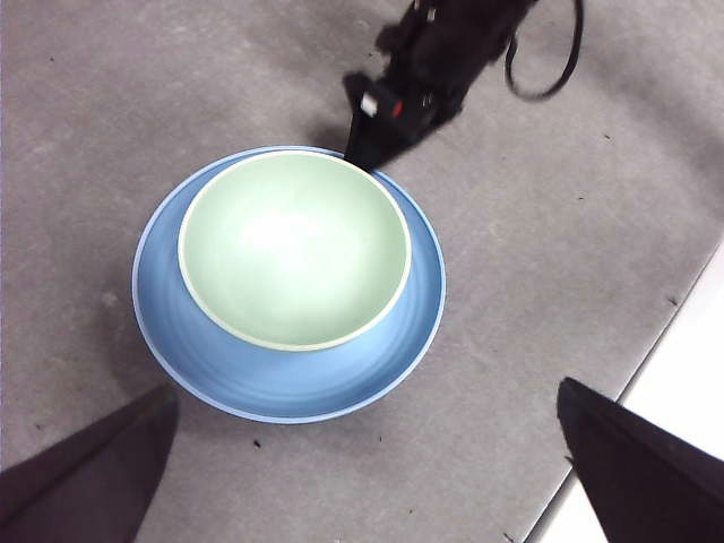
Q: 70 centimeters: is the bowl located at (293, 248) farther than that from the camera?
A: no
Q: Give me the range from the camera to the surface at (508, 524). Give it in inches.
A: It's roughly 12.2 inches from the lens.
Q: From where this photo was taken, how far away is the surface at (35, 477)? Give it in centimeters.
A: Roughly 8.1 centimeters from the viewpoint.
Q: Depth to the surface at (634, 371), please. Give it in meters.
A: Maybe 0.366 meters.
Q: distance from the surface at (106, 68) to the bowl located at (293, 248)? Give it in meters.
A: Just about 0.239 meters.
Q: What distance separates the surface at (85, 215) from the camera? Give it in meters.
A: The camera is 0.363 meters from the surface at (85, 215).
